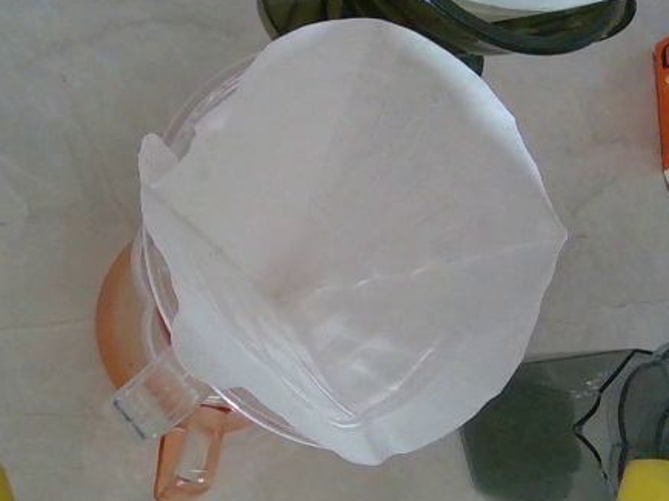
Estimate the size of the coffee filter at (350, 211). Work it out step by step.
Physical size ≈ 10.5 cm
Edges: (328, 448), (369, 20)
Apparent size = √((369 − 328)² + (448 − 20)²) = 430 px
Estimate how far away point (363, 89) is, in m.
0.159
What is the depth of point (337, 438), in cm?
13.1
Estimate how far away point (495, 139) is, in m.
0.164
